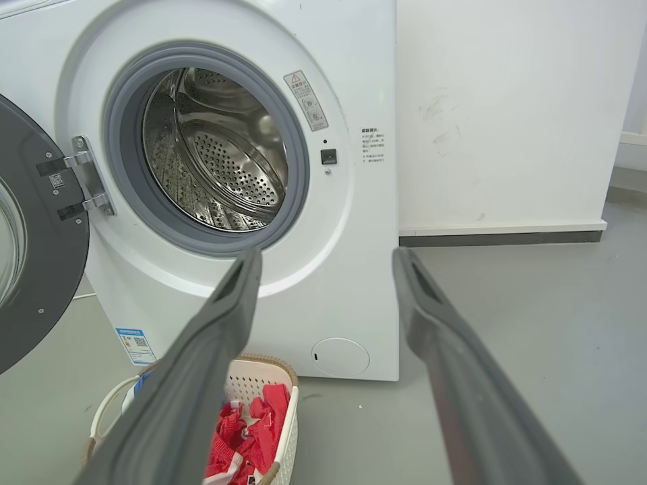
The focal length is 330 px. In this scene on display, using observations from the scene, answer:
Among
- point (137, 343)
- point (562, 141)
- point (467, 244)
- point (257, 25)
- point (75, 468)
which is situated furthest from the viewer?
point (467, 244)

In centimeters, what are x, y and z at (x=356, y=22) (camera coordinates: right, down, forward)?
(3.8, -26.2, 38.8)

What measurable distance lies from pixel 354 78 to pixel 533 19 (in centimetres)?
74.8

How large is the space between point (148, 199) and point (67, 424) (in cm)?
53.9

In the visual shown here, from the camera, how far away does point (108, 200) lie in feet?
1.924

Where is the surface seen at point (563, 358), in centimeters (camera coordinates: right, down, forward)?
(51.6, 25.0, 70.7)

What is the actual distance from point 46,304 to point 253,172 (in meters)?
0.555

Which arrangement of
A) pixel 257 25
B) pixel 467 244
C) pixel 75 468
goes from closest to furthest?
pixel 257 25 → pixel 75 468 → pixel 467 244

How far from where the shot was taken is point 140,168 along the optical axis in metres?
0.593

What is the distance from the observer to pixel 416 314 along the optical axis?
0.085 meters

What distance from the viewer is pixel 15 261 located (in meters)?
0.475

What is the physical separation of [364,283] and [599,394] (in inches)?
20.24

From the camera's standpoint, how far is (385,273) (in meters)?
0.549

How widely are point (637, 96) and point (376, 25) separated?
137.4 centimetres

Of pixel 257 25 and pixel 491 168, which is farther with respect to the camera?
pixel 491 168

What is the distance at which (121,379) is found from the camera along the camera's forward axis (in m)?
0.792

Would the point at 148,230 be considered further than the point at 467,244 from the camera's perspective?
No

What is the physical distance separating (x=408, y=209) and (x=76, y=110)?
3.019 feet

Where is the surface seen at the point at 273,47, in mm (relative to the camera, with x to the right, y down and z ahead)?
(-66, -257, 430)

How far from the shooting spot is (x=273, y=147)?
875 millimetres

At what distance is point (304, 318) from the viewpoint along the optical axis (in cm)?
62.4

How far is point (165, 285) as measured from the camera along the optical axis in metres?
0.636

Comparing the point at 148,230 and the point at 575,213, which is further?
the point at 575,213
